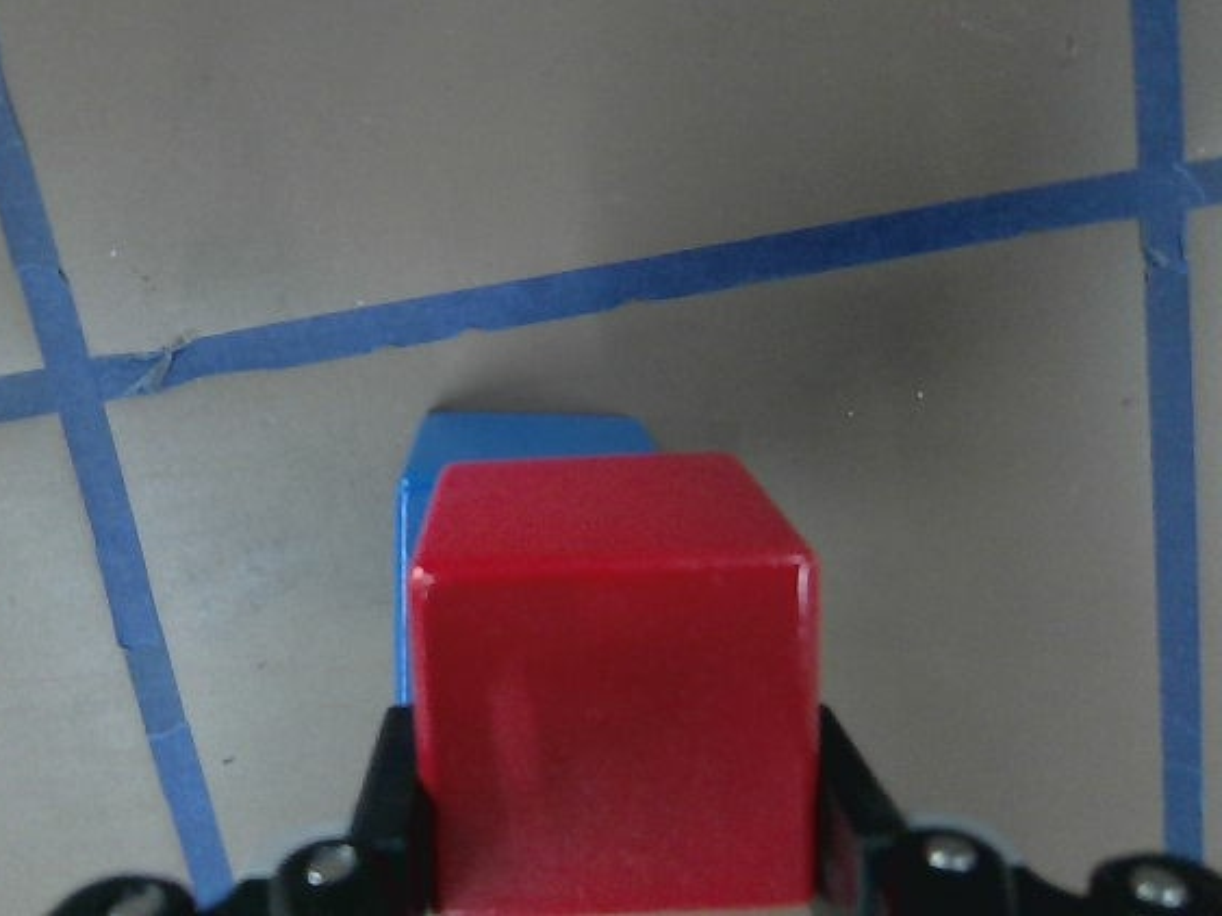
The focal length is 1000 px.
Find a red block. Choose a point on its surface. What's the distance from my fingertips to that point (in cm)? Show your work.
Where the fingertips would meet: at (608, 765), depth ≈ 16.0 cm
Red block: at (617, 606), depth ≈ 12.1 cm
Ahead = object depth - fingertip depth = 12.1 - 16.0 = -3.9 cm
Right of the fingertips ≈ -0.2 cm
Down from the fingertips ≈ -3.4 cm
Total distance = sqrt(ahead^2 + right^2 + down^2) = sqrt((-3.9)^2 + (-0.2)^2 + (-3.4)^2) = 5.2 cm
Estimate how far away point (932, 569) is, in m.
0.23
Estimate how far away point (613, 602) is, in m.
0.12
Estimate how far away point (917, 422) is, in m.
0.23
